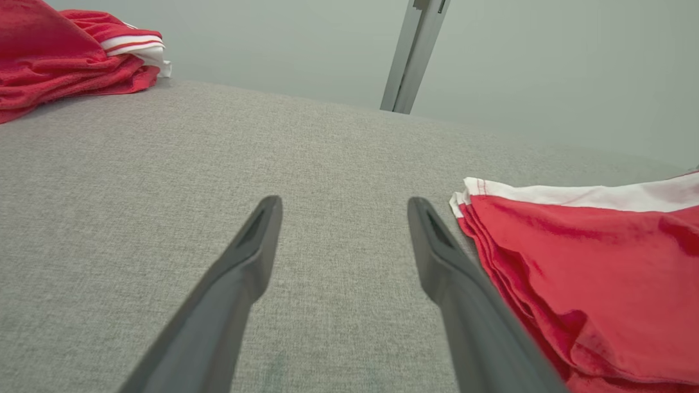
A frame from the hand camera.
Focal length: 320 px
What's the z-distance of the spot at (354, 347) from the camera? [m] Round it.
Roughly 0.17 metres from the viewpoint.

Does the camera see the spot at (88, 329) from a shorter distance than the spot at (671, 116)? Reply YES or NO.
YES

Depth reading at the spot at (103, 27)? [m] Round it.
Close to 0.29 metres.

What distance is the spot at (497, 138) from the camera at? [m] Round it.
Looks like 0.42 metres.

